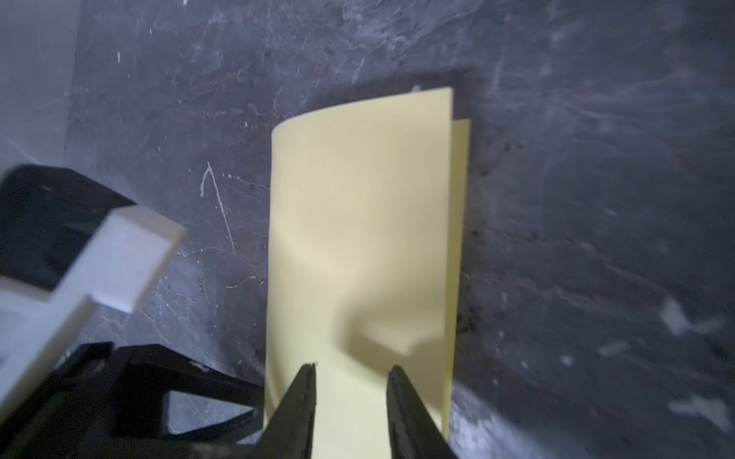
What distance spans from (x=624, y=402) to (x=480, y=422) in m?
0.04

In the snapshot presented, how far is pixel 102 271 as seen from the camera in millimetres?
83

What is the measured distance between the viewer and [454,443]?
106 millimetres

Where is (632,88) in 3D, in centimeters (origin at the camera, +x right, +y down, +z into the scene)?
(8.6, -4.1, 7.9)

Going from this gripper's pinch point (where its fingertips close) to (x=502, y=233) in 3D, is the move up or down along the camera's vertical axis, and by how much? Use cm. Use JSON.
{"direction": "up", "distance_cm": 4.9}

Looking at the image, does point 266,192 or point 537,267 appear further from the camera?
point 266,192

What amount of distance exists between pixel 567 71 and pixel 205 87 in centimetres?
21.5

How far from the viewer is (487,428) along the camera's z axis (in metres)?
0.10

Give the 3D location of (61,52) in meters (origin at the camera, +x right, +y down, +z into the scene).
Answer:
(-0.423, -0.243, 0.373)

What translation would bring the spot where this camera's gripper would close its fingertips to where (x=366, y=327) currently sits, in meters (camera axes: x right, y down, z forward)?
(0.007, -0.007, 0.028)

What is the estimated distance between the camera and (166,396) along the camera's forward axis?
0.431 ft

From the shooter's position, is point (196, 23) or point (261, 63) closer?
point (261, 63)

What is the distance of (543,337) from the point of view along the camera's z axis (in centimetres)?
9.1

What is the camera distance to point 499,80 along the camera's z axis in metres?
0.10

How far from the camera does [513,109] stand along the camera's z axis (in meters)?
0.09

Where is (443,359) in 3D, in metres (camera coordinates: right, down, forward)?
(0.038, 0.051, 0.108)

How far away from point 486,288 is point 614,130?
6.2 centimetres

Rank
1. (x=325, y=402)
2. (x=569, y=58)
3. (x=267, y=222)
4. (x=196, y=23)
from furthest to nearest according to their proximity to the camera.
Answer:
(x=196, y=23)
(x=267, y=222)
(x=325, y=402)
(x=569, y=58)

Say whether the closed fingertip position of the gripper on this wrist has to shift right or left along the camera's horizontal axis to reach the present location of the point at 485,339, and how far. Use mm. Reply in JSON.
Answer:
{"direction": "right", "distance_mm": 53}

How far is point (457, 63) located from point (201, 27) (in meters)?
0.20

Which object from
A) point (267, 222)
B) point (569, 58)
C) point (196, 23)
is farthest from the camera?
point (196, 23)

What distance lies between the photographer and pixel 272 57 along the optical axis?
0.15 meters

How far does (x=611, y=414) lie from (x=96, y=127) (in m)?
0.48

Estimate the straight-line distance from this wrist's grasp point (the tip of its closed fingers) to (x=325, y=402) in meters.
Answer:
0.05

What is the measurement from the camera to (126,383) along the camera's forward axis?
12.3 centimetres

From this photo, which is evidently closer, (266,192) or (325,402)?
(325,402)

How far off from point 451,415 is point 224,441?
12.3 centimetres
